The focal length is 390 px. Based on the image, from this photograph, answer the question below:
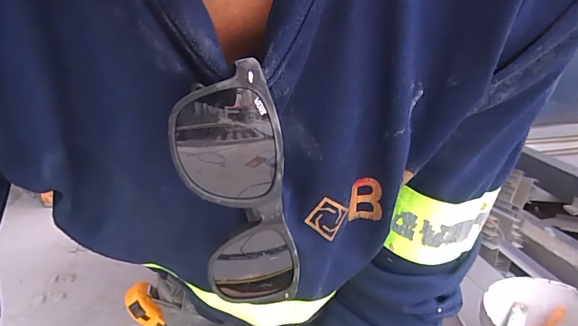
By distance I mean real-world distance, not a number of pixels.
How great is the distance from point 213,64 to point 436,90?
4.46 inches

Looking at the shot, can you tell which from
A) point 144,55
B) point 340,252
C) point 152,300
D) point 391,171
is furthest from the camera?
point 152,300

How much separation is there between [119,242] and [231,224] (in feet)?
0.23

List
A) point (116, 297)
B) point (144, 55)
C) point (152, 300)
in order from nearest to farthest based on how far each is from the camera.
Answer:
point (144, 55)
point (152, 300)
point (116, 297)

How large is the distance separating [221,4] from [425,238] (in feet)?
0.60

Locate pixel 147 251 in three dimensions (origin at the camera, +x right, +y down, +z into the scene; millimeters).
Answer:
(-85, 53, 232)

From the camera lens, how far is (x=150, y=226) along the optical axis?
0.22 metres

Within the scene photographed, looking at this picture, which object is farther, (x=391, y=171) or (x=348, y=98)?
(x=391, y=171)

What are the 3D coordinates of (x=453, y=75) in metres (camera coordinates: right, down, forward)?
(0.082, -0.044, 0.192)

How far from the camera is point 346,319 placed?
0.30 metres

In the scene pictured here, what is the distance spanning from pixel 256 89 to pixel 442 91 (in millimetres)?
98

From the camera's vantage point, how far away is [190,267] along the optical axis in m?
0.24

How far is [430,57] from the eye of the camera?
0.632 ft

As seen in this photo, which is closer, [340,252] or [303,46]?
[303,46]

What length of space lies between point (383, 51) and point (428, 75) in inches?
1.28

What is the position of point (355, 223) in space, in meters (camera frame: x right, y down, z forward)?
(0.040, 0.036, 0.232)

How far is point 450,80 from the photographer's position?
0.19 meters

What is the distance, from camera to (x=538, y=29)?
18.9cm

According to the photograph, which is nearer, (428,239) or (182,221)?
(182,221)

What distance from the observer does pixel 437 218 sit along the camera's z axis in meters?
0.24

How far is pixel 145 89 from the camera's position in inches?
6.98

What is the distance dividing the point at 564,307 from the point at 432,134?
4.225ft

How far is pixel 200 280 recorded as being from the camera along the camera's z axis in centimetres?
25.4
